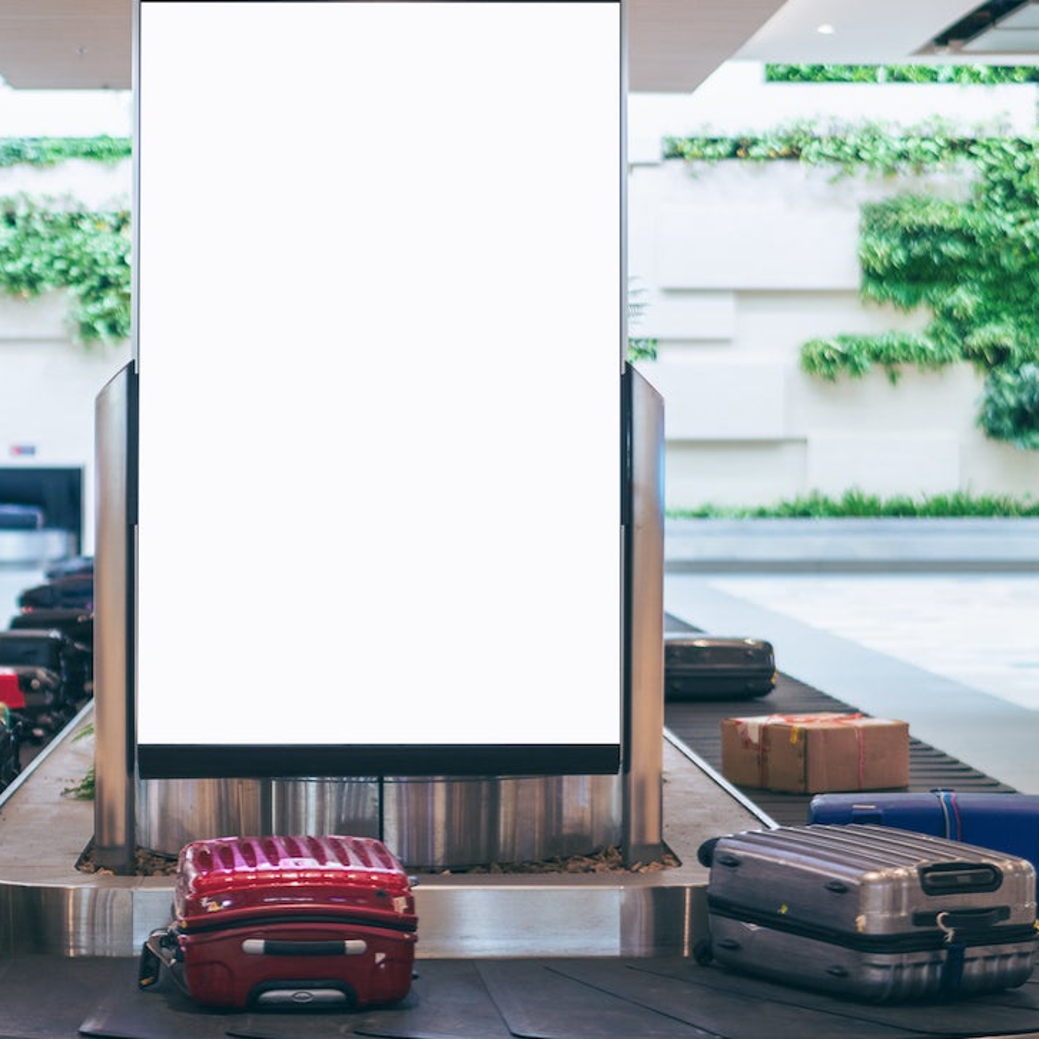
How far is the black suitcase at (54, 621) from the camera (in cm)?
1062.5
